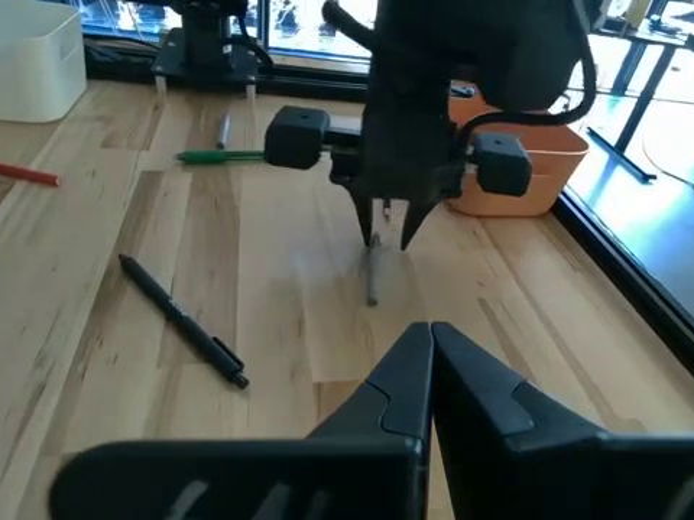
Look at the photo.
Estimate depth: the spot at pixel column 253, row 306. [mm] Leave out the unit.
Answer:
325
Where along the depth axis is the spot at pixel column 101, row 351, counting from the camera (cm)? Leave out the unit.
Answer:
28.2
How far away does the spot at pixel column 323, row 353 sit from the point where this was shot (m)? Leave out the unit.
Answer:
0.299
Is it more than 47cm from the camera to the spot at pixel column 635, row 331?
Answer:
No.
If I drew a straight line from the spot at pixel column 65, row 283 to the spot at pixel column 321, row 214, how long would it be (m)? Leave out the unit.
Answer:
0.199
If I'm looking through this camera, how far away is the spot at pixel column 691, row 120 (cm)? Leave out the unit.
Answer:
378.4
